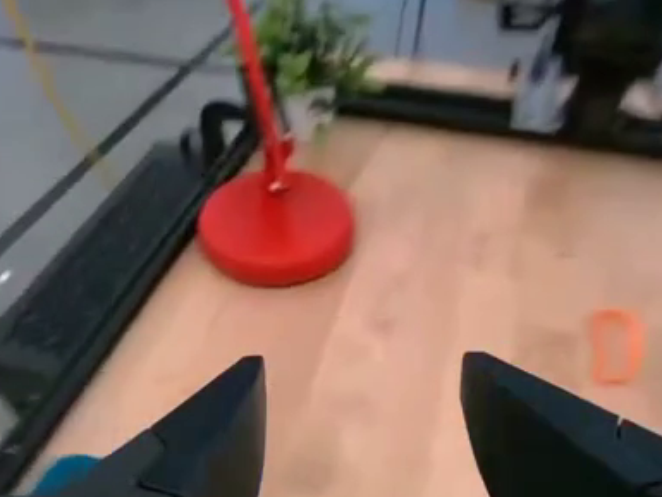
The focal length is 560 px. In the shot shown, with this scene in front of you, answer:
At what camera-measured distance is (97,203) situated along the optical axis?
1943 mm

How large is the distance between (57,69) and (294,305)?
2817mm

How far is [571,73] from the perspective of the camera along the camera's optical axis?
0.633 m

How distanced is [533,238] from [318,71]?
278 millimetres

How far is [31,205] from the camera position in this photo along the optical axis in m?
1.929

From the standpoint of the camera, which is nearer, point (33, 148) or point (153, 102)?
point (33, 148)

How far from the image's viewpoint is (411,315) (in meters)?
0.459

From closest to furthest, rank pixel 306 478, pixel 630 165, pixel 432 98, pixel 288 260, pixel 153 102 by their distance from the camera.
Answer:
pixel 306 478 → pixel 288 260 → pixel 630 165 → pixel 432 98 → pixel 153 102

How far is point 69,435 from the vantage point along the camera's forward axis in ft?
1.217

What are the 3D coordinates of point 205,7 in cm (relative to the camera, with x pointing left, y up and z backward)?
(75.6, 144.0, -336.7)

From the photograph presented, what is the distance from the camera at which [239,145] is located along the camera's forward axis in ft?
2.029

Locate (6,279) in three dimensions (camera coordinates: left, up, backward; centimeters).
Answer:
(99.4, -9.4, -165.3)

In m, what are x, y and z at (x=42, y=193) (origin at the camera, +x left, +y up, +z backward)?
(1.050, 0.199, -1.985)

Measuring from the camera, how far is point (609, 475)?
6.2cm

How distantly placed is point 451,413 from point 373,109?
41.7cm

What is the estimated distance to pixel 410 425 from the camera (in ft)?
1.259

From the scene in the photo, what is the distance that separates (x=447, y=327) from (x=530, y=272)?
105 millimetres

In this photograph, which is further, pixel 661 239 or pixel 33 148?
pixel 33 148

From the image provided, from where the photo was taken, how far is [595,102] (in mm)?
623

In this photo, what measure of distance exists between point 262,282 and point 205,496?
417 mm

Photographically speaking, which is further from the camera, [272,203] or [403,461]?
[272,203]

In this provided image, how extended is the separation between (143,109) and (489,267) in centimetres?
228.2

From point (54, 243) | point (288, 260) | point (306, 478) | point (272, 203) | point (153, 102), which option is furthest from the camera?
point (153, 102)
